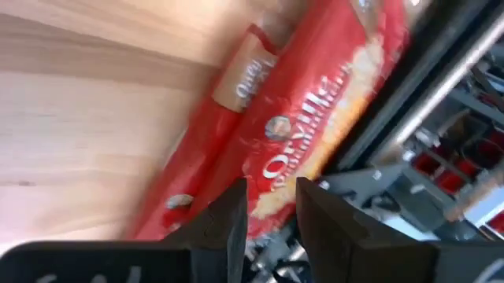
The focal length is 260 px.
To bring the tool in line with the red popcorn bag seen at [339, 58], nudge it right.
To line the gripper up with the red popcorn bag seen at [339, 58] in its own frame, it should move 3.0 cm right and 5.1 cm up.
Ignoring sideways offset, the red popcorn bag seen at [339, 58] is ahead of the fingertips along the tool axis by 2.9 cm.
